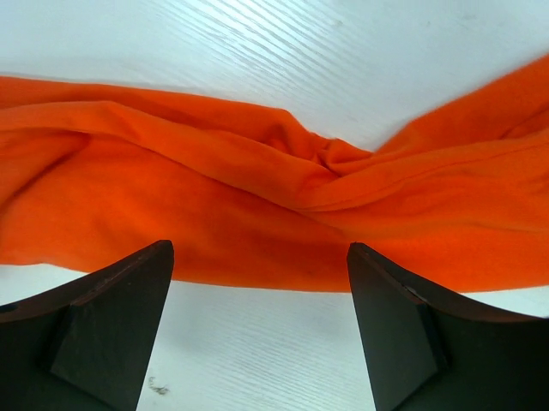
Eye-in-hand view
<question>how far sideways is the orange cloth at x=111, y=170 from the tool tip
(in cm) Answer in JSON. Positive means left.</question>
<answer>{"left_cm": 8.1}</answer>
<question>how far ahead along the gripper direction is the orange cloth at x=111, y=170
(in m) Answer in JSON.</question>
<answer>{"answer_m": 0.050}</answer>
